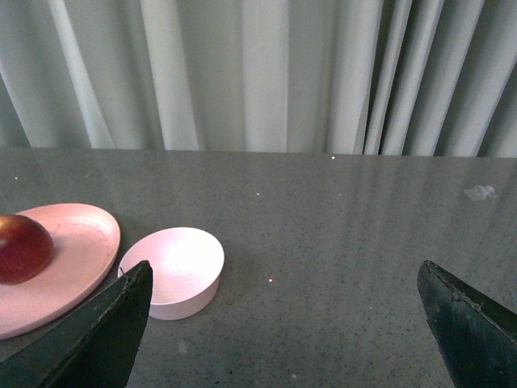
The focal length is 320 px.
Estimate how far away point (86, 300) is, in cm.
37.7
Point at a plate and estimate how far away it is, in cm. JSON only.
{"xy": [85, 232], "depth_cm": 48.4}
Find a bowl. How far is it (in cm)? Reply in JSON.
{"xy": [186, 256], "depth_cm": 43.2}
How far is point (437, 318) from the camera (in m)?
0.091
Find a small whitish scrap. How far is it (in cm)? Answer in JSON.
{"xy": [478, 193], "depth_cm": 57.6}
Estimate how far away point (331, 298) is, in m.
0.382
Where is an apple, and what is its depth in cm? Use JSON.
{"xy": [26, 242], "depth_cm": 39.0}
